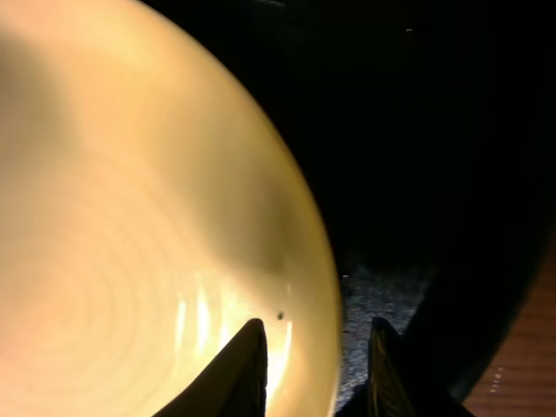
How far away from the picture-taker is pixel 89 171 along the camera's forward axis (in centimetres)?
12.0

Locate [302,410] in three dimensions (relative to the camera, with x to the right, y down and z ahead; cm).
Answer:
(0.8, 6.2, 12.0)

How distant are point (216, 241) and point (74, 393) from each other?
0.070m

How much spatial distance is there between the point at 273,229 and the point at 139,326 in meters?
0.053

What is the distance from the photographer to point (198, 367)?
12.6 centimetres

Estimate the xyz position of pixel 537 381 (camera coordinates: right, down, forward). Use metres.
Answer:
(0.082, 0.055, 0.117)

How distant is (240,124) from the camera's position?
10.9cm

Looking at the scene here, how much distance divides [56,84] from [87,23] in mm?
20

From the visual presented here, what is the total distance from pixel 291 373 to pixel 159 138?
0.080m

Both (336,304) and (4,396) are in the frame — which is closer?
(336,304)

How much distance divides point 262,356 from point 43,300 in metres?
0.085

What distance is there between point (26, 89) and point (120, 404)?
3.95 inches

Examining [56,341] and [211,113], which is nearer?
[211,113]

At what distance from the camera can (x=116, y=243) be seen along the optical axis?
0.402ft

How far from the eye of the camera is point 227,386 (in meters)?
0.065

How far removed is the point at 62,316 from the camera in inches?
5.06

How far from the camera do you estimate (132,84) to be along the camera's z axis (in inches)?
4.38

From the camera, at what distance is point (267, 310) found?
0.118m

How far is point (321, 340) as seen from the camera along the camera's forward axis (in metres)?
0.116

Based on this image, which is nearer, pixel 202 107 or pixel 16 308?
pixel 202 107

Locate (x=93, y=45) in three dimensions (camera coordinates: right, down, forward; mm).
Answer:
(-49, -44, 110)
